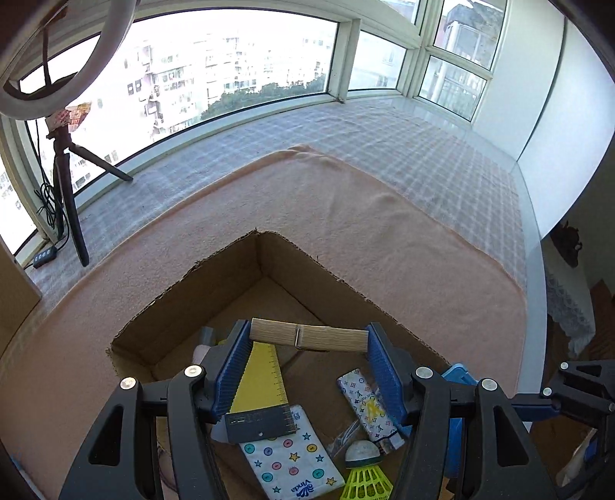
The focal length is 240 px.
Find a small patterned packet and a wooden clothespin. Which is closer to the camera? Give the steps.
Small patterned packet: at (365, 404), depth ≈ 16.2 cm
Wooden clothespin: at (308, 337), depth ≈ 11.0 cm
Compare the depths: 11.0 < 16.2
Closer: wooden clothespin
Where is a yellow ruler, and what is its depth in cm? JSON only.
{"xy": [261, 379], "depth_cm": 16.3}
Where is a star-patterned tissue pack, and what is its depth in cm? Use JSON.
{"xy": [292, 458], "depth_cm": 12.0}
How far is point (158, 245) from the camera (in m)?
0.252
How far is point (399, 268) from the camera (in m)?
0.272
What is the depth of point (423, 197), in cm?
37.8
